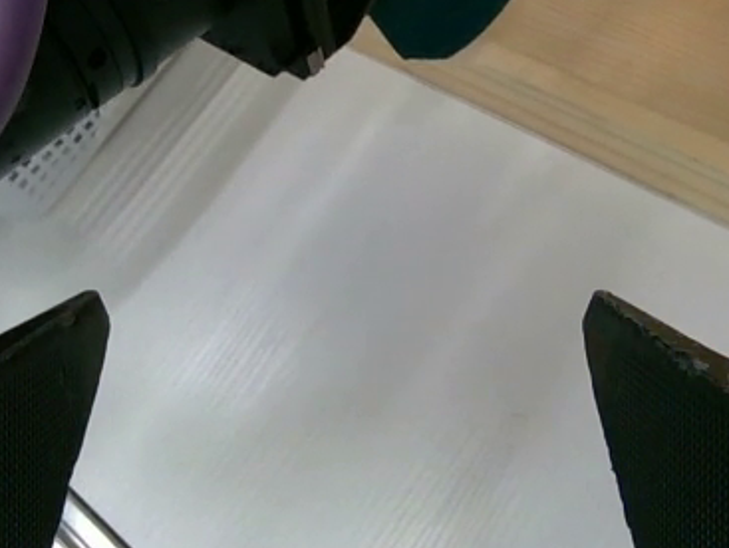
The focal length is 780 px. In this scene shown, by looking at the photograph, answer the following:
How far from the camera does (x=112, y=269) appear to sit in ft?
1.56

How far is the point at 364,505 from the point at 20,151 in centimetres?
25.4

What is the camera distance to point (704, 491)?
4.05 inches

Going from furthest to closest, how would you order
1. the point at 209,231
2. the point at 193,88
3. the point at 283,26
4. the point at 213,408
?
the point at 193,88 > the point at 209,231 > the point at 213,408 > the point at 283,26

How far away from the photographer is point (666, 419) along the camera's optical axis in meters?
0.11

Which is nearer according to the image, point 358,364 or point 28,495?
point 28,495

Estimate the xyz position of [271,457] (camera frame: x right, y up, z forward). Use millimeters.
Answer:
(-48, -94, 412)

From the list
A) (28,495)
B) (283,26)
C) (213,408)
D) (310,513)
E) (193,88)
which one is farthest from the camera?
(193,88)

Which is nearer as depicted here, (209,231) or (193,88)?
(209,231)

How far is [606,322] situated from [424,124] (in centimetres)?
33.6

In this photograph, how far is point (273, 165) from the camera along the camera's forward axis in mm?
474

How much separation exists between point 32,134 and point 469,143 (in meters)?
0.29

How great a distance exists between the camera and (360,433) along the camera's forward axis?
40.5 centimetres

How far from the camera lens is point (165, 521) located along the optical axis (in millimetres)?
413

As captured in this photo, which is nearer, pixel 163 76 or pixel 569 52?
pixel 569 52

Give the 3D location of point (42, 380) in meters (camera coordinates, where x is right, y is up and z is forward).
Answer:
(-0.049, -0.016, 0.120)

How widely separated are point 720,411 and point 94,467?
395 millimetres

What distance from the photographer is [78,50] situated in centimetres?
20.1

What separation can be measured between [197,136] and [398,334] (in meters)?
0.19

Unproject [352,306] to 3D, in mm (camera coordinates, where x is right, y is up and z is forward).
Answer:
(-6, -17, 430)

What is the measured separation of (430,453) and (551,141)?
0.18m

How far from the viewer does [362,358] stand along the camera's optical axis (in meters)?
0.42

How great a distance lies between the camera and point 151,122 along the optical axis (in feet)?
1.67
